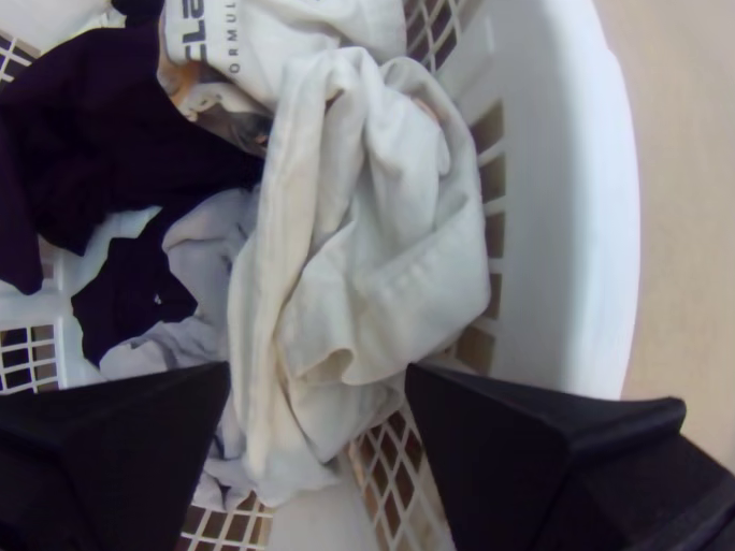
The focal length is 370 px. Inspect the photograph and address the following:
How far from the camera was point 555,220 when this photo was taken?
0.092m

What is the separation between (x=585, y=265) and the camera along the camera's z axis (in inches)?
3.28

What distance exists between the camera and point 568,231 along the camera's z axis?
0.087 meters

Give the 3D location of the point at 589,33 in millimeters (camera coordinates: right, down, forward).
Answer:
(69, -70, 78)

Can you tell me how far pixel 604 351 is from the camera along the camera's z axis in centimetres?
8.3

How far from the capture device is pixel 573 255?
3.40 inches

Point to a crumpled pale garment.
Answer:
(373,240)

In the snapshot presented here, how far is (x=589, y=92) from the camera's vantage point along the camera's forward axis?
0.263ft

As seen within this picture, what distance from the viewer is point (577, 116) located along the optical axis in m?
0.082

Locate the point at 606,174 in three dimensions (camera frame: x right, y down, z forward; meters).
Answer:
(0.064, -0.026, 0.081)

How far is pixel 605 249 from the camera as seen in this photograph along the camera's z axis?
82 millimetres
